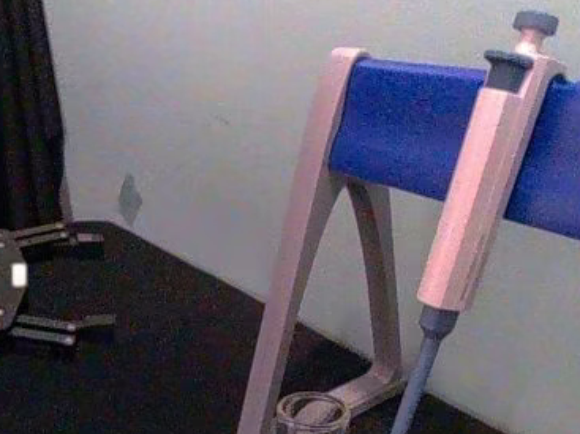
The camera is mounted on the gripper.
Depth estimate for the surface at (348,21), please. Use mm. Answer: ~517 mm
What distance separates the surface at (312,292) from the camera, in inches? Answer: ~24.0 in
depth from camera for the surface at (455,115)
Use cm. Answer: ~32.4 cm
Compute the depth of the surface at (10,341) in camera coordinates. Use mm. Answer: ~360 mm
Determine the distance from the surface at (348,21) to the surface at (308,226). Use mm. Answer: ~212 mm
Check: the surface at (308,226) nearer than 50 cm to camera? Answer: yep
